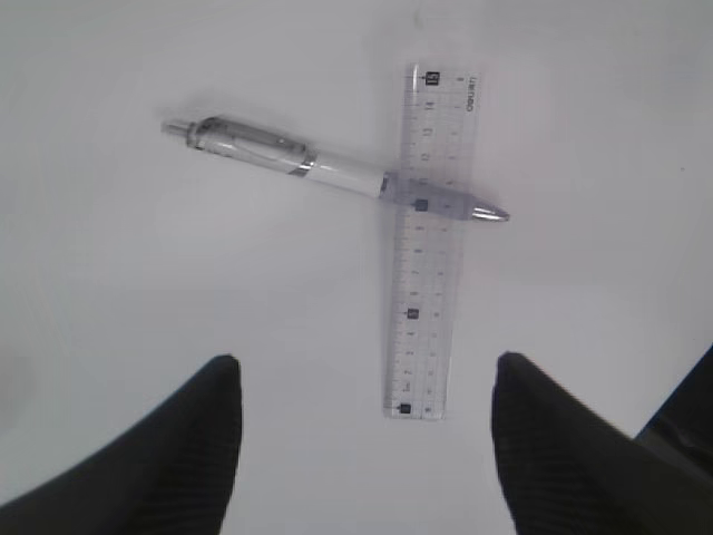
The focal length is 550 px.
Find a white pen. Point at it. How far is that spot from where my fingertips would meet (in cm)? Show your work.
Where the fingertips would meet: pixel (367, 393), depth ≈ 12.0 cm
White pen: pixel (221, 136), depth ≈ 22.8 cm
Ahead = object depth - fingertip depth = 22.8 - 12.0 = 10.8 cm
Right of the fingertips ≈ -5.9 cm
Down from the fingertips ≈ -7.8 cm
Straight-line distance = √(ahead² + right² + down²) = √(10.8² + (-5.9)² + (-7.8)²) = 14.6 cm
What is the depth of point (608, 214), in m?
0.23
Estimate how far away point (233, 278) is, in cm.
24.8
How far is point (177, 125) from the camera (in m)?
0.23
